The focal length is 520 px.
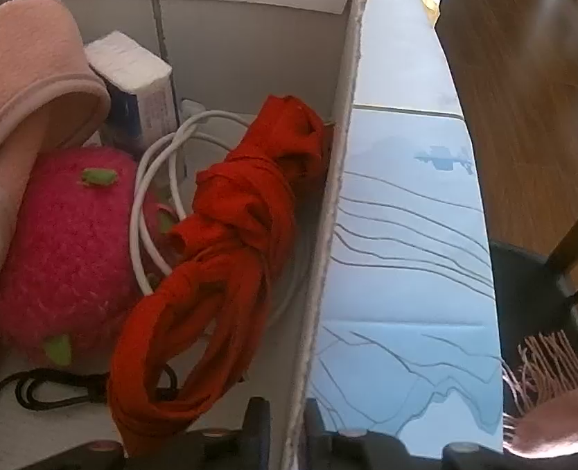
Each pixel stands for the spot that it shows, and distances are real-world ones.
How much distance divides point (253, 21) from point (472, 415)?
0.216 meters

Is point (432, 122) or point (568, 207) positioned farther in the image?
point (568, 207)

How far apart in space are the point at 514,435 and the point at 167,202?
1.535ft

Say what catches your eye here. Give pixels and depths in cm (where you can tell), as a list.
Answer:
- cardboard box (343,107)
- black cord (52,391)
- pink plush toy (73,245): 17.6 cm
- white cable (143,189)
- red knotted cloth (225,259): 17.8 cm
- tissue pack (135,86): 21.0 cm

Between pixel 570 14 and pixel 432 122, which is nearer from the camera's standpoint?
pixel 432 122

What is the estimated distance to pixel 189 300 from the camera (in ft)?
0.522

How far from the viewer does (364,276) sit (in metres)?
0.249

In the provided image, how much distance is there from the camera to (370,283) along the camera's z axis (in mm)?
246

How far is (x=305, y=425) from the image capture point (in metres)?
0.104

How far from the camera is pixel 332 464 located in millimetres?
90

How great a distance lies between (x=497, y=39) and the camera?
160.2cm

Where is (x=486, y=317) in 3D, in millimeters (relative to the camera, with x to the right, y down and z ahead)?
(97, 39, 239)

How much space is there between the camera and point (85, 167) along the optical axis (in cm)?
19.0

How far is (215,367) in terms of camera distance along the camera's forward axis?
6.14 inches

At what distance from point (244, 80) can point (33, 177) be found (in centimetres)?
13.9

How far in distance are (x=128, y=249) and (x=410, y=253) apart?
0.461 ft

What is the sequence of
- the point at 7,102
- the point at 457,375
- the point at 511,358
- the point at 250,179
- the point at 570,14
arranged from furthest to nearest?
the point at 570,14 > the point at 511,358 > the point at 457,375 > the point at 250,179 > the point at 7,102

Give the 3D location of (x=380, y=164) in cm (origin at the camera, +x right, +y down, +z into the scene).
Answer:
(5.1, -4.0, 28.8)
